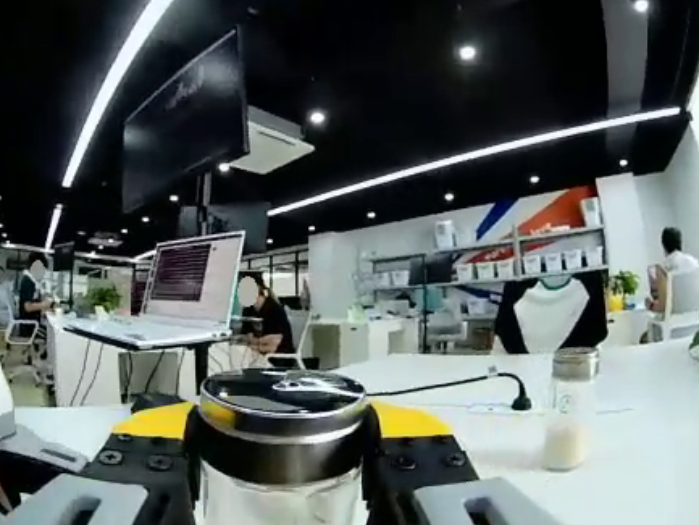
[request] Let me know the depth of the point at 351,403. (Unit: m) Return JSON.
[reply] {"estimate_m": 0.09}
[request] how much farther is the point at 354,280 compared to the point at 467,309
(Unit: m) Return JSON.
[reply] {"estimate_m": 1.09}
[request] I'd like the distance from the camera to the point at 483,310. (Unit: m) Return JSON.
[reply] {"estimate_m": 4.96}
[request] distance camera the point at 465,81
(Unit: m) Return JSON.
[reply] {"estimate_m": 2.94}
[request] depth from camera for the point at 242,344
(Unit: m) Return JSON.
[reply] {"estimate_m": 2.34}
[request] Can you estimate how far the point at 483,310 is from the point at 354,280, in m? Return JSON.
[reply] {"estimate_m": 2.39}
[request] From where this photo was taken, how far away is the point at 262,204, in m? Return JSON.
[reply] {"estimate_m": 2.09}
